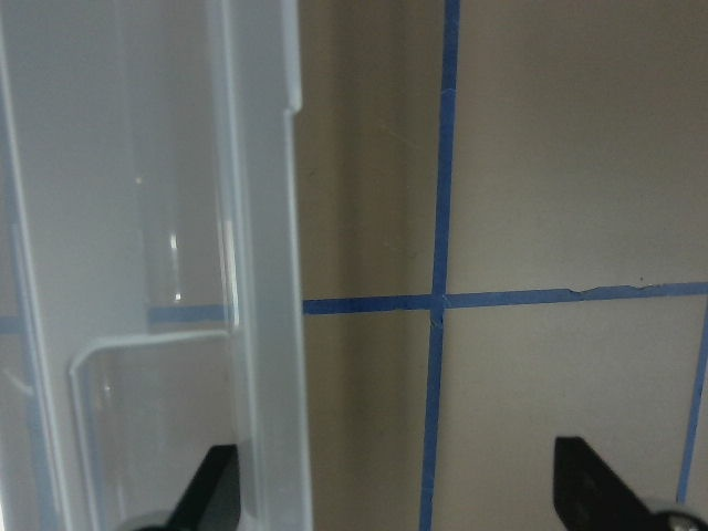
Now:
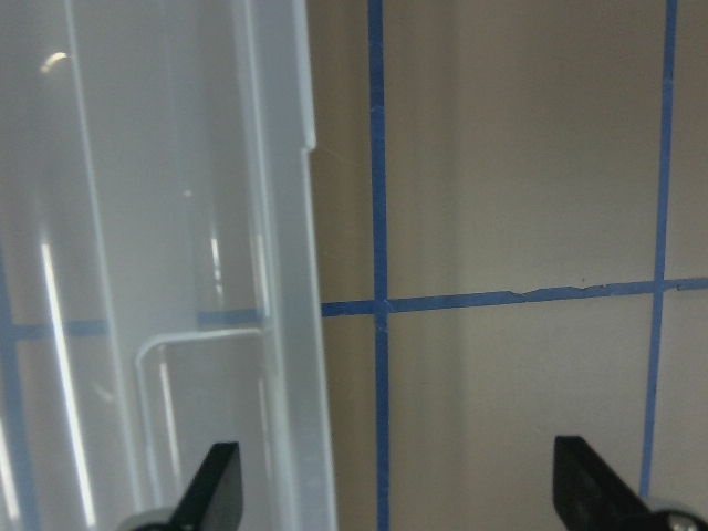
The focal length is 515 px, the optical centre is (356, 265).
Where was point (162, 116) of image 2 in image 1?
[219, 86]
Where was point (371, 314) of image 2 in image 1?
[427, 310]
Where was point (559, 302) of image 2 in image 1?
[616, 302]
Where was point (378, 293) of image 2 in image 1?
[436, 288]
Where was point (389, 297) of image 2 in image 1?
[448, 291]
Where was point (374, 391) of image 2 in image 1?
[425, 389]
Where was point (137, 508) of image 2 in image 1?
hidden
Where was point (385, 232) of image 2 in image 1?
[447, 223]
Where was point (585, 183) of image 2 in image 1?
[652, 178]
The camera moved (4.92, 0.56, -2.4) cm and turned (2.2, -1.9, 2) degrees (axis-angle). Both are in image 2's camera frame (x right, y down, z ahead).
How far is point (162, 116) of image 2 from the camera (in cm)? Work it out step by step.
Same point in image 1: (219, 86)
Lens distortion: small
With the camera's turn undone = (219, 86) rotated by (-2.2, 1.9, -2) degrees = (233, 114)
Disparity in x = 233 - 162 = 71 px
Pixels from centre = 233 - 356 = -123 px
Depth = (focal length * move right - pixels from centre * move ahead) / disparity = (515 * 4.92 - (-123) * (-2.4)) / 71 = (2533.8 - 295.2) / 71 = 2238.6 / 71 = 31.5 cm
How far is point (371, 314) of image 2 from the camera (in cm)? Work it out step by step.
Same point in image 1: (427, 310)
Lens distortion: small
With the camera's turn undone = (427, 310) rotated by (-2.2, 1.9, -2) degrees = (447, 327)
Disparity in x = 447 - 371 = 76 px
Pixels from centre = 447 - 356 = 91 px
Depth = (focal length * move right - pixels from centre * move ahead) / disparity = (515 * 4.92 - 91 * (-2.4)) / 76 = (2533.8 - (-218.4)) / 76 = 2752.2 / 76 = 36.2 cm
